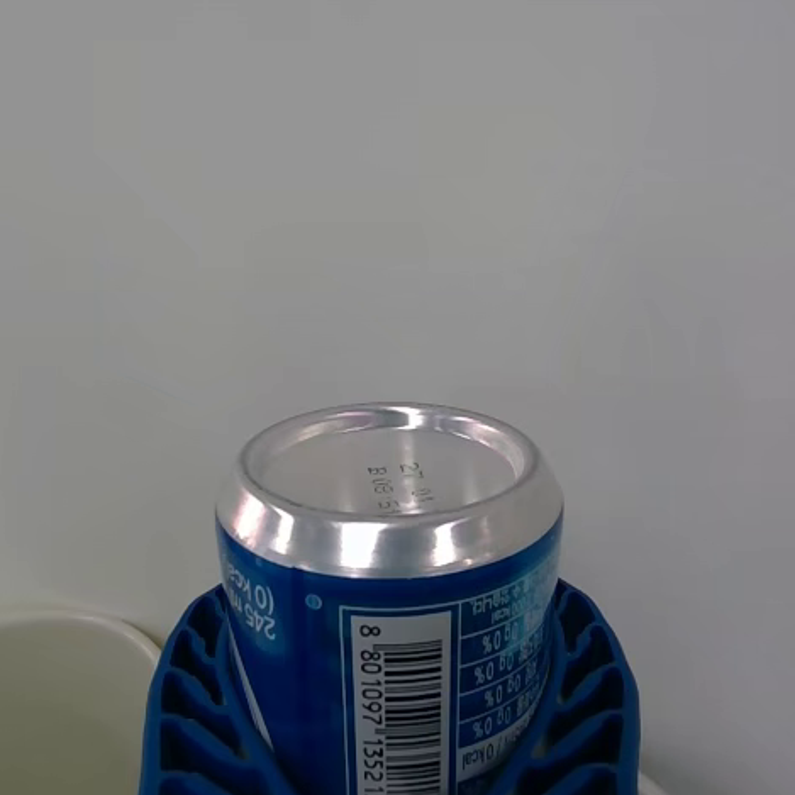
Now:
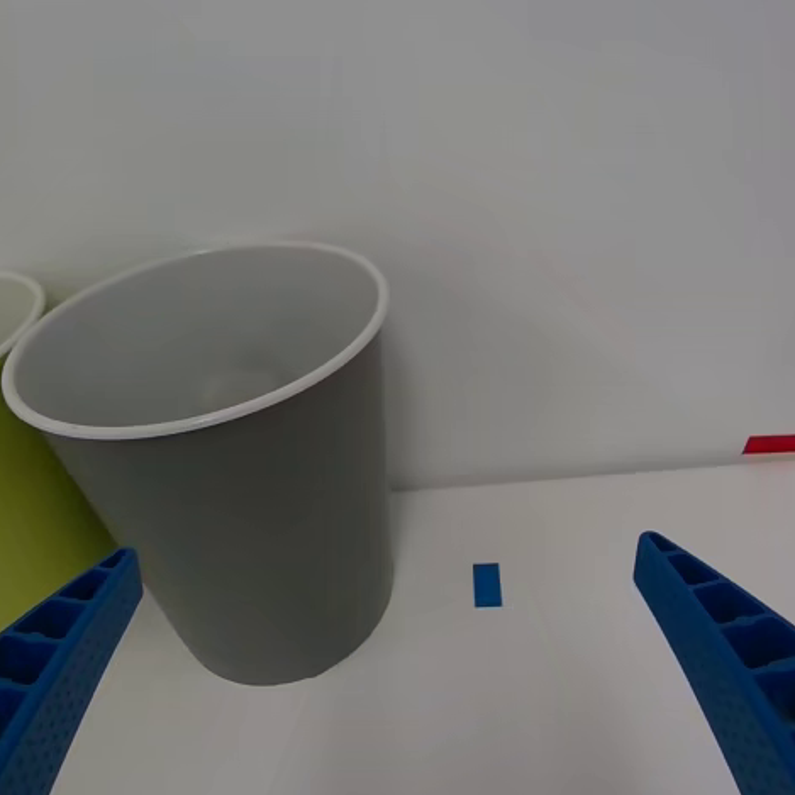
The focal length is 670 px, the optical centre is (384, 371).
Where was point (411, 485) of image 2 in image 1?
out of view
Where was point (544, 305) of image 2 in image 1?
out of view
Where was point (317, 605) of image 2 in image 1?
out of view
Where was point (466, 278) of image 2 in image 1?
out of view
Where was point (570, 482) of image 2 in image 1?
out of view
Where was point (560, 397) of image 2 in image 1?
out of view
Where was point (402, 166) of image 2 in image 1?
out of view
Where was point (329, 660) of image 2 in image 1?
out of view
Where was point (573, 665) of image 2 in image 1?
out of view
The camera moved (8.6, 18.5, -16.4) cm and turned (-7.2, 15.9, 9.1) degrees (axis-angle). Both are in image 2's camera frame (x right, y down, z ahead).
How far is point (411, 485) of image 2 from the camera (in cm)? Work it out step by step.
Match in image 1: out of view, so can't triangulate
Estimated depth ≈ 56.7 cm
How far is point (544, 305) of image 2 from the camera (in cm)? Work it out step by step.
Match in image 1: out of view, so can't triangulate
Estimated depth ≈ 47.0 cm
